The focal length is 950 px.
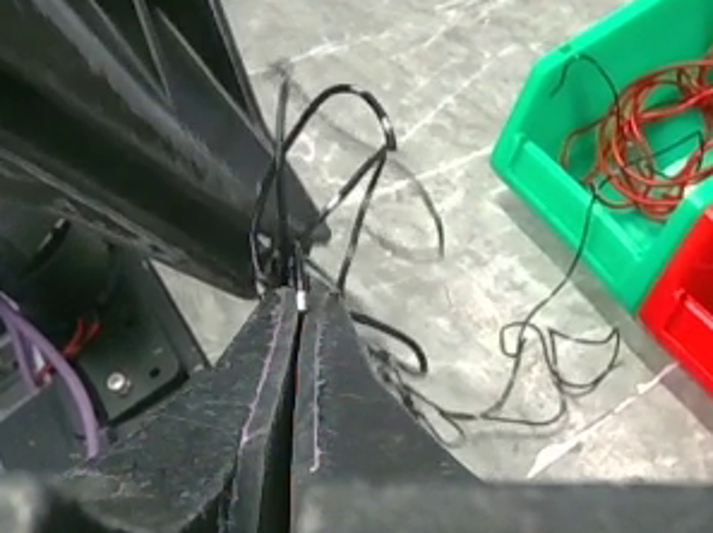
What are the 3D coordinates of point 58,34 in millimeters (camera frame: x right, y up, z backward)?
(-49, 38, -152)

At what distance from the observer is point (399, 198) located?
558mm

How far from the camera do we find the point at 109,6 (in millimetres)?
175

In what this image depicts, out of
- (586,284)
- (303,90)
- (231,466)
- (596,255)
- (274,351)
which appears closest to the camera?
(231,466)

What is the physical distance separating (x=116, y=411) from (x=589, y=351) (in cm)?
25.5

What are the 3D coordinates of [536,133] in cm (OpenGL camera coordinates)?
(9.5, 7.1, -50.0)

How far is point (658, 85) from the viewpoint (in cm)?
51.6

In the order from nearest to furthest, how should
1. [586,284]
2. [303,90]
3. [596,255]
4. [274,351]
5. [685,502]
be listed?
[685,502] < [274,351] < [596,255] < [586,284] < [303,90]

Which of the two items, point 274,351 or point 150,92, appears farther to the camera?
point 150,92

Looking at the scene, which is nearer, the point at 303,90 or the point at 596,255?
the point at 596,255

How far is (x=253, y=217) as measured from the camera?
0.171m

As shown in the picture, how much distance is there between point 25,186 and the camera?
16.6cm

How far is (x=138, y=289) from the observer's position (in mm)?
562

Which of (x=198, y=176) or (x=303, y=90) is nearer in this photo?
(x=198, y=176)

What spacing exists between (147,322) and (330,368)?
17.93 inches

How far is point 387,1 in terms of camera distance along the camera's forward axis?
648 millimetres

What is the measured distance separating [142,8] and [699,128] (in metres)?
0.414

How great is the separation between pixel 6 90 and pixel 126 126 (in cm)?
2.3

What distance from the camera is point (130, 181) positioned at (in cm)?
16.8

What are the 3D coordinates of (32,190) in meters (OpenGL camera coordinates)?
(-0.058, 0.014, -0.166)

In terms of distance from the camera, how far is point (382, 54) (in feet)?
2.046
